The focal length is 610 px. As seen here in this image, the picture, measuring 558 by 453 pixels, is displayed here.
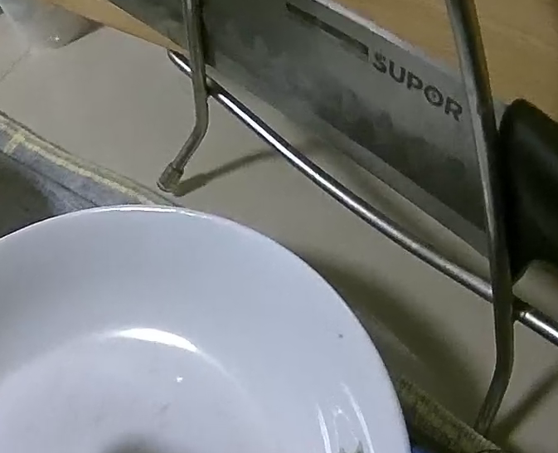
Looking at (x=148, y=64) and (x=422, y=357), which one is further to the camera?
(x=148, y=64)

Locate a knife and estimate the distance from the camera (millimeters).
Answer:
(281, 53), 148 millimeters

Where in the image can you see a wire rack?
[331,36]

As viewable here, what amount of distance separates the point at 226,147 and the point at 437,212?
0.116m

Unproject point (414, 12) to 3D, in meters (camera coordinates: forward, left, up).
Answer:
(0.123, -0.030, 0.045)

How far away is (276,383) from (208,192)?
3.88 inches

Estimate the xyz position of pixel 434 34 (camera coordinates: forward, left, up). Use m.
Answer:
(0.121, -0.033, 0.040)

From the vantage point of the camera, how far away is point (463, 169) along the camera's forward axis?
0.122 meters

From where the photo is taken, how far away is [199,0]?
0.515 feet

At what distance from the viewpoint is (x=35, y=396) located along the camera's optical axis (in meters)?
0.165

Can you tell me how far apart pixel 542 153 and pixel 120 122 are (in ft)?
0.659

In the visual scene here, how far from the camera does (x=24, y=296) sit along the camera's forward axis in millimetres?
171

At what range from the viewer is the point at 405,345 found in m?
0.175

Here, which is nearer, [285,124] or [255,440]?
[255,440]

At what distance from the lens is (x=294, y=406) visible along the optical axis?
14.1 centimetres

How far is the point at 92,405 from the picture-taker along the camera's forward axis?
0.161 m

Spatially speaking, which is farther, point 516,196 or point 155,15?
point 155,15

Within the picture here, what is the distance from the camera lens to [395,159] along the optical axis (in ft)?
0.463

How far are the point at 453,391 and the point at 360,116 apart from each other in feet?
0.262
